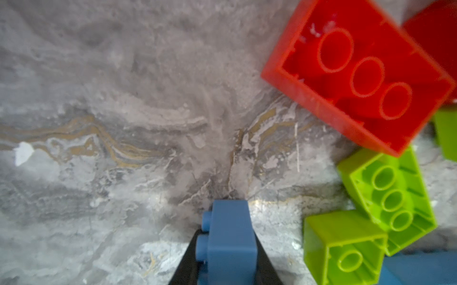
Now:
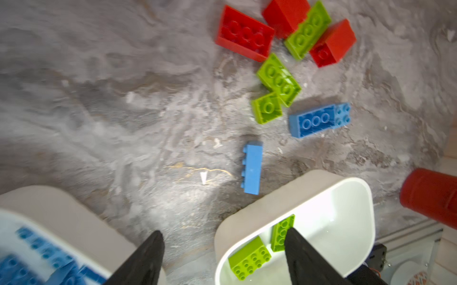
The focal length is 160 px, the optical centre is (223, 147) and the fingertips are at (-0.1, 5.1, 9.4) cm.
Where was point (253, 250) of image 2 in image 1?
out of view
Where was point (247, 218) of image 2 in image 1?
out of view
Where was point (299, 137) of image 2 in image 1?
out of view
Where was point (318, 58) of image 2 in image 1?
out of view
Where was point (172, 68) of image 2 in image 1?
[137, 111]
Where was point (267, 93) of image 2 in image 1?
[349, 214]
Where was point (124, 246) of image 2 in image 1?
out of view
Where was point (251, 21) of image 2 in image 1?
[390, 40]
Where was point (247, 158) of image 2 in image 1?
out of view
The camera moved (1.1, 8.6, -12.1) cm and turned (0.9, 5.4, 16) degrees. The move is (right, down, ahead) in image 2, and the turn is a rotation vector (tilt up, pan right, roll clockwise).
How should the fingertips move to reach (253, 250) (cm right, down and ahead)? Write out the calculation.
Same point in image 1: out of view, so can't triangulate
Estimated depth ≈ 25.5 cm
Right of the camera ≈ 4.9 cm
Down from the camera ≈ 15.4 cm
Offset = (right, down, depth) − fingertips = (4.9, 15.4, 25.5) − (-0.1, 5.1, 9.4) = (5.0, 10.3, 16.1) cm
Between the fingers? no
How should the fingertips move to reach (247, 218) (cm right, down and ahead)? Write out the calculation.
Same point in image 1: out of view, so can't triangulate
Estimated depth ≈ 22.0 cm
Right of the camera ≈ 3.3 cm
Down from the camera ≈ 9.2 cm
Offset = (right, down, depth) − fingertips = (3.3, 9.2, 22.0) − (-0.1, 5.1, 9.4) = (3.4, 4.1, 12.6) cm
Between the fingers? no
